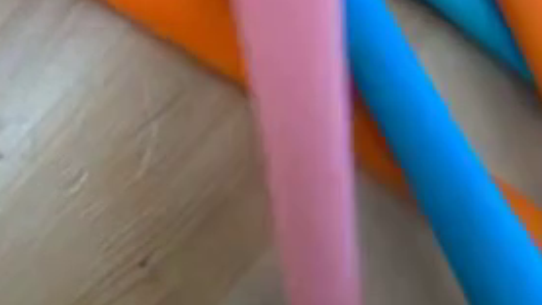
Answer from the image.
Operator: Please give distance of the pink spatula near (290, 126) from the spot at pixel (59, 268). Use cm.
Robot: Approximately 4.3 centimetres
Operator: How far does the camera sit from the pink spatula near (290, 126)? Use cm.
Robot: Approximately 9.9 centimetres
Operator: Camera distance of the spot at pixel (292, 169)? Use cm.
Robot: Approximately 9.9 centimetres
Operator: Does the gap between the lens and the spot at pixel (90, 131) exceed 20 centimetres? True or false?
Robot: False
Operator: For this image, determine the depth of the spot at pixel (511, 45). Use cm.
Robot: Approximately 11.0 centimetres
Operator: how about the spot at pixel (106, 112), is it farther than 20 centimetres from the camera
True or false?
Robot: False
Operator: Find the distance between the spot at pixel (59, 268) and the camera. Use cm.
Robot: Approximately 10.0 centimetres
